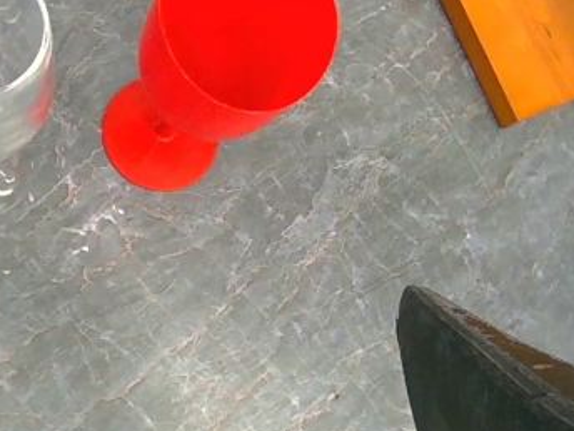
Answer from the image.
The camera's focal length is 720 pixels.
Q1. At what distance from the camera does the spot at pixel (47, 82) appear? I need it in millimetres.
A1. Depth: 270 millimetres.

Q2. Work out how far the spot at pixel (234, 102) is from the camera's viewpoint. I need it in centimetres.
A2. 36.3 centimetres from the camera.

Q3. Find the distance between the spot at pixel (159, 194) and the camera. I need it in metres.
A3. 0.443 metres from the camera.

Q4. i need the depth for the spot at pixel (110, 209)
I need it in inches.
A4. Around 16.9 inches.

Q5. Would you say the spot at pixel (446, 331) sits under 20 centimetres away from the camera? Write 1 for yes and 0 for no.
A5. 1

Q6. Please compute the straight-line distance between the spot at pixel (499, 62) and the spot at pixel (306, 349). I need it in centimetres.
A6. It's about 25.3 centimetres.

